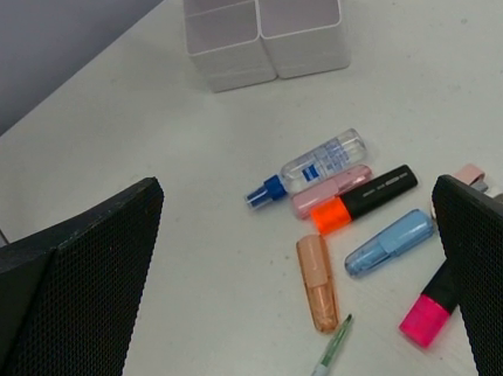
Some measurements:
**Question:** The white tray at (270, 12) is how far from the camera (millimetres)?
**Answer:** 539 millimetres

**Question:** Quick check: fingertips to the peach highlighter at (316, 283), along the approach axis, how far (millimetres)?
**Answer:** 65 millimetres

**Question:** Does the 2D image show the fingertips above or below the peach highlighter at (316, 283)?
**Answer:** Above

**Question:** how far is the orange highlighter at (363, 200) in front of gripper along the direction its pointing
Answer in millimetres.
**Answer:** 137 millimetres

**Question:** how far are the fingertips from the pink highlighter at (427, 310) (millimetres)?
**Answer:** 259 millimetres

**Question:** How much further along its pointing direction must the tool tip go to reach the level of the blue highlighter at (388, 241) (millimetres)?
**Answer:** 95 millimetres

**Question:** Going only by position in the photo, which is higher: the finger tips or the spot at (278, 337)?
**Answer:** The finger tips

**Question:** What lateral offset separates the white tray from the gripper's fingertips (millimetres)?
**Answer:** Left by 35 millimetres

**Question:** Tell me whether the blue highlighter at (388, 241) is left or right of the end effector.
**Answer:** Right

